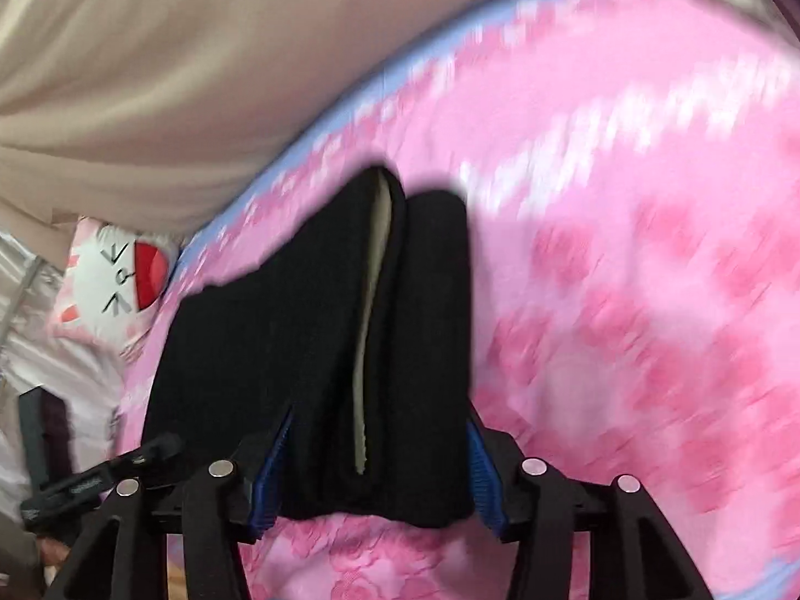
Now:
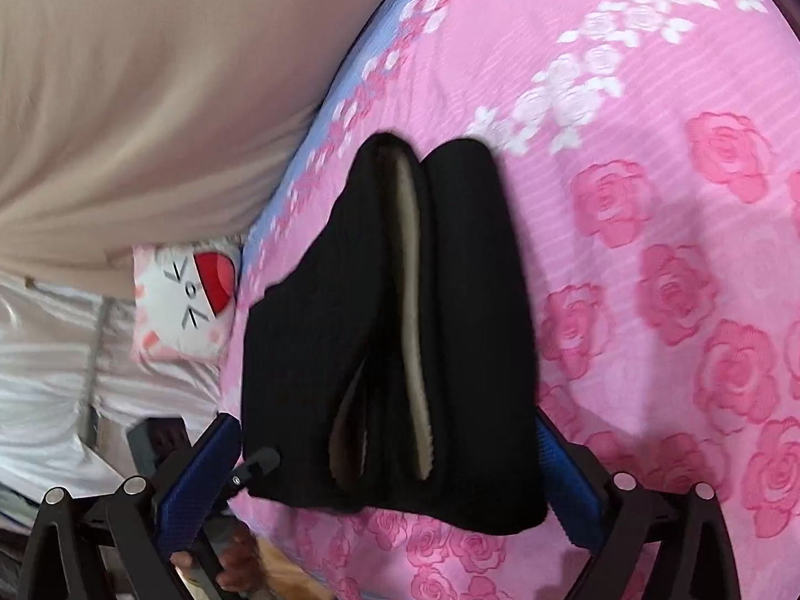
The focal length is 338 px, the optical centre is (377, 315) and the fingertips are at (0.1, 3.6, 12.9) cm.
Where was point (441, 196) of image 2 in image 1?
[415, 233]
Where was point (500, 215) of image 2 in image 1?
[462, 253]
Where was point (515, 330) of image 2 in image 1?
[457, 352]
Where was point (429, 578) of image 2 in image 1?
[354, 584]
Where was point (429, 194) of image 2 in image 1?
[405, 229]
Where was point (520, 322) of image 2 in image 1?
[462, 347]
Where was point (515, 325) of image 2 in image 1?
[457, 349]
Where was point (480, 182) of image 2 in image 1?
[451, 228]
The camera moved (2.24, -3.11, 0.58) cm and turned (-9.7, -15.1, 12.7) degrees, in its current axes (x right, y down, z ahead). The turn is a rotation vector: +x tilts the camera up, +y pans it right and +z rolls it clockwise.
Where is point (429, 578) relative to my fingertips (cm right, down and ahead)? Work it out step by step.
In image 1: (354, 584)
Lens distortion: too large to triangulate
Estimated depth ≈ 12.8 cm
Right of the camera ≈ 2.6 cm
Down from the camera ≈ 13.0 cm
Offset = (right, down, depth) - fingertips = (2.6, 13.0, 12.8) - (0.1, 3.6, 12.9) = (2.5, 9.4, -0.1) cm
If I closed now, would that point be between the fingertips? no
